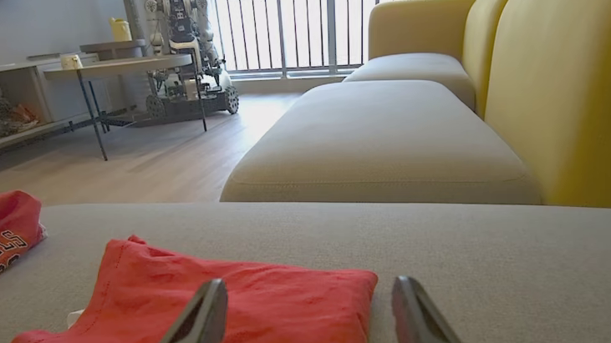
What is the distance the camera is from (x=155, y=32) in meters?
3.174

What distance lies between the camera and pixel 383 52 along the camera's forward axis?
9.990 ft

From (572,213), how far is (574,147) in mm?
246

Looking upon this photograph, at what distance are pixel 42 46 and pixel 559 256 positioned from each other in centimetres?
342.7

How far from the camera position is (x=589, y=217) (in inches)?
16.98

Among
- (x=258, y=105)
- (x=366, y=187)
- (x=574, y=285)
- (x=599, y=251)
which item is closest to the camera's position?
(x=574, y=285)

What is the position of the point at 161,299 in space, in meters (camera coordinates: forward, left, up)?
(0.262, 0.096, -0.084)

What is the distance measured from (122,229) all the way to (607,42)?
678mm

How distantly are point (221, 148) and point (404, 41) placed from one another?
145.1 centimetres

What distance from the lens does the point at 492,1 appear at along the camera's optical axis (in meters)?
1.807

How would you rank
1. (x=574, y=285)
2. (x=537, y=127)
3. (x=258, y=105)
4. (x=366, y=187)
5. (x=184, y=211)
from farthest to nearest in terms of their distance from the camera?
1. (x=258, y=105)
2. (x=537, y=127)
3. (x=366, y=187)
4. (x=184, y=211)
5. (x=574, y=285)

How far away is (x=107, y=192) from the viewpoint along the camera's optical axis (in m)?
1.849

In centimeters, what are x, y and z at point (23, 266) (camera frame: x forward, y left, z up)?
(40.3, 28.7, -9.5)

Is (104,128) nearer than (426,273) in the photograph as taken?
No

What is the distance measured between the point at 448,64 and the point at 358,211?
190.7 cm

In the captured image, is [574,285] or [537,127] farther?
[537,127]

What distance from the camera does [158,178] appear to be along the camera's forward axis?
198.0cm

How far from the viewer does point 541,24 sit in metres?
0.930

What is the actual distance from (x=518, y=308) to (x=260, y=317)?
0.614ft

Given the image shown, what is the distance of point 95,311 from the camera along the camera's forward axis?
0.896 feet

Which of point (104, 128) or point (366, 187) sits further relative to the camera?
point (104, 128)

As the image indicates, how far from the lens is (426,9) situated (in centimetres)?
285.3

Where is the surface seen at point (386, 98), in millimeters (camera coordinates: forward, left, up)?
(1332, -246, 218)
